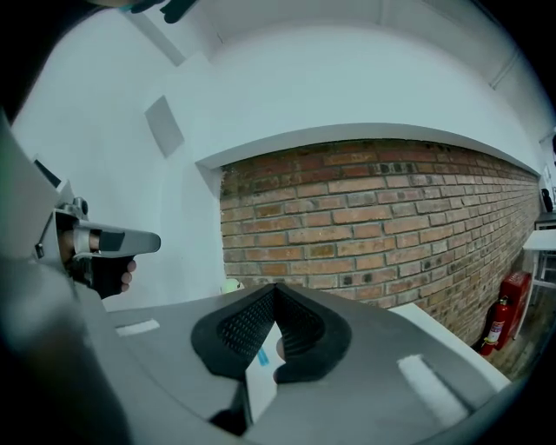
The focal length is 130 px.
Q1. Now determine: pixel column 331, row 129 or pixel column 236, row 255, which is farther from the camera?
1: pixel column 236, row 255 2: pixel column 331, row 129
A1. 1

Q2. For pixel column 376, row 124 and pixel column 208, row 123, which is farther from the camera?
1: pixel column 376, row 124 2: pixel column 208, row 123
A2. 2

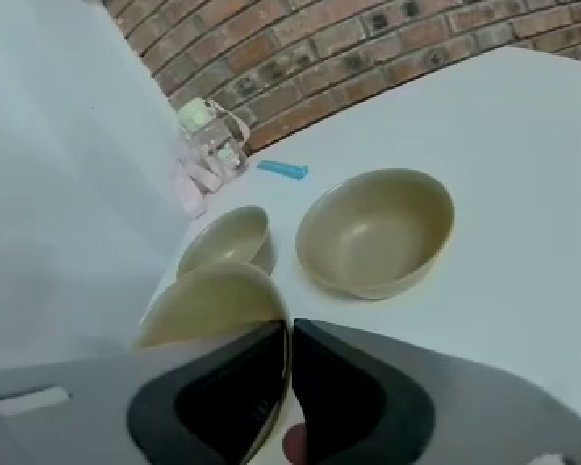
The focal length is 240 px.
Q3. Now determine: pixel column 505, row 291 or pixel column 247, row 100, which is farther from the camera?
1: pixel column 247, row 100 2: pixel column 505, row 291
A3. 1

Q4. For pixel column 83, row 233 and pixel column 481, row 44, which is farther from the camera?
1: pixel column 481, row 44 2: pixel column 83, row 233
A4. 1

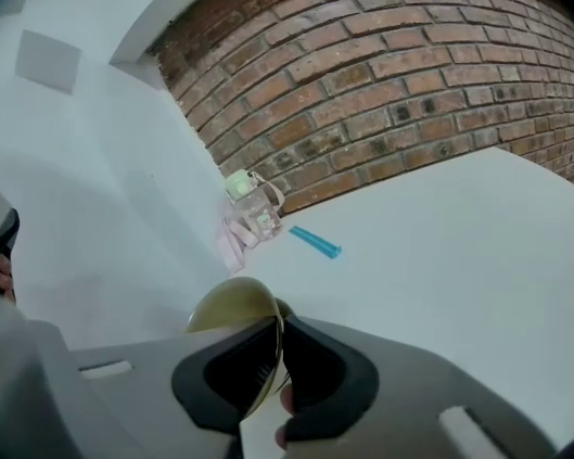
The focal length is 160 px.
Q5. Now determine: pixel column 329, row 136 or pixel column 282, row 174, which is farther from the camera?
1: pixel column 329, row 136 2: pixel column 282, row 174
A5. 2

Q6. For pixel column 174, row 259 and pixel column 258, row 244, which is farther from the camera?
1: pixel column 174, row 259 2: pixel column 258, row 244
A6. 2

